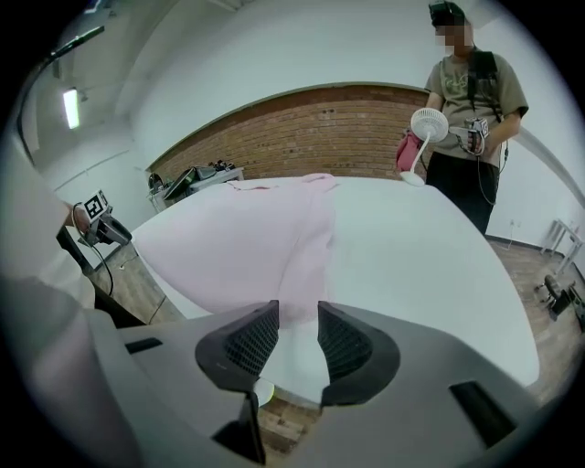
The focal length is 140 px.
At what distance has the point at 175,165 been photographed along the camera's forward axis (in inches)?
79.65

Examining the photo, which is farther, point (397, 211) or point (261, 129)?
point (261, 129)

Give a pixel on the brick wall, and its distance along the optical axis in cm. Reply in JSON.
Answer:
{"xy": [311, 137], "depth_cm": 121.8}

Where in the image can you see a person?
(470, 100)

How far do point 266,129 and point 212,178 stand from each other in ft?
2.606

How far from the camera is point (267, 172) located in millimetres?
1599

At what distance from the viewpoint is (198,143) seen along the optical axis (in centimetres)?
162.1

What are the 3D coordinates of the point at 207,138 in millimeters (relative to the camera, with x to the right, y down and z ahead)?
(-1254, -1390, 1530)

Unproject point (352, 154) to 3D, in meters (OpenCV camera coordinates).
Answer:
(0.554, -0.805, 1.186)

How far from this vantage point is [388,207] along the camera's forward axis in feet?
0.873

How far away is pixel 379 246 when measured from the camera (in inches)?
7.22

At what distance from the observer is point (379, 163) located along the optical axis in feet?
3.740

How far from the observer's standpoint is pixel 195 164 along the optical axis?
187.2 cm

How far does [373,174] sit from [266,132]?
1.232m

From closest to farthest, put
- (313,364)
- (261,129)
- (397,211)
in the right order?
(313,364) → (397,211) → (261,129)

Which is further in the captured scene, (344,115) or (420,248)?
(344,115)

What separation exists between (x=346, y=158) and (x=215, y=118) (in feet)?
5.317

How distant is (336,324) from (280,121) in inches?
66.68

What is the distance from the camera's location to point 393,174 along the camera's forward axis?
1146 millimetres

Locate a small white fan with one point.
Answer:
(429,124)
